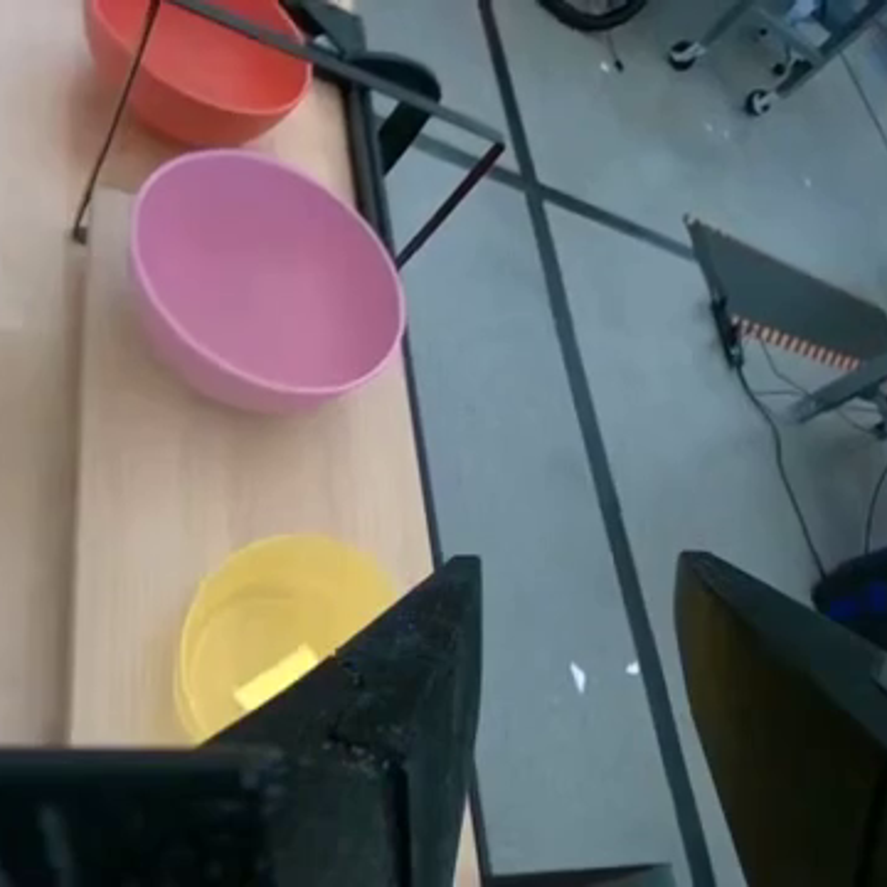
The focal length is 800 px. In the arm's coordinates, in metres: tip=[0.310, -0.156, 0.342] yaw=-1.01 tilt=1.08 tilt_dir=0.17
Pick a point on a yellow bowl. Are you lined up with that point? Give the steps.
Yellow bowl: at (301, 590)
Going straight down, the gripper lands at: (61, 851)
Gap right in the image: about 0.069 m
Gap up in the image: about 0.121 m
Image right, in the arm's axes = (cos(yaw), sin(yaw)) = (cos(-1.01), sin(-1.01)) = (0.532, -0.847)
Image up, in the arm's axes = (-sin(yaw), cos(yaw)) = (0.847, 0.532)
Move = gap right * image right + gap up * image up = 0.069 * (0.532, -0.847) + 0.121 * (0.847, 0.532) = (0.139, 0.006) m
Goal = tip + move = (0.310, -0.156) + (0.139, 0.006) = (0.449, -0.150) m
Length of the move = sqrt(0.139^2 + 0.006^2) = 0.139 m
Lined up (within 0.02 m)? 0.139 >= 0.02, so no
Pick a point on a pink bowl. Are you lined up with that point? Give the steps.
Pink bowl: at (274, 316)
Going straight down, the gripper lands at: (61, 851)
Gap right in the image: about 0.024 m
Gap up in the image: about 0.281 m
Image right, in the arm's axes = (cos(yaw), sin(yaw)) = (cos(-1.01), sin(-1.01)) = (0.532, -0.847)
Image up, in the arm's axes = (-sin(yaw), cos(yaw)) = (0.847, 0.532)
Move = gap right * image right + gap up * image up = 0.024 * (0.532, -0.847) + 0.281 * (0.847, 0.532) = (0.251, 0.129) m
Goal = tip + move = (0.310, -0.156) + (0.251, 0.129) = (0.561, -0.027) m
Length of the move = sqrt(0.251^2 + 0.129^2) = 0.282 m
Lined up (within 0.02 m)? 0.282 >= 0.02, so no
